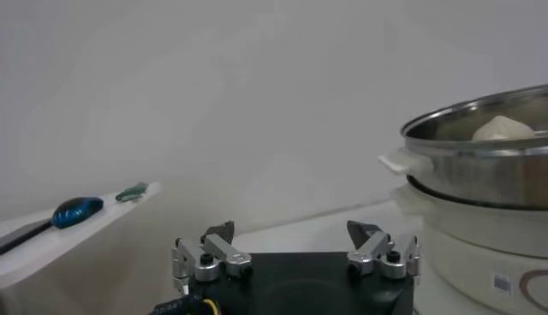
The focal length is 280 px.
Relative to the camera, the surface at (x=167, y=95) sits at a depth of 26.3 inches.
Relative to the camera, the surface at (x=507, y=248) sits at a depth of 11.7 inches.
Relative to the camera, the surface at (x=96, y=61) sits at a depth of 25.7 inches.
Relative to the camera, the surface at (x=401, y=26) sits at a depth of 24.2 inches.
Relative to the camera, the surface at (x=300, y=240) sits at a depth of 24.6 inches.
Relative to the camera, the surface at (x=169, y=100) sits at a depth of 26.4 inches.
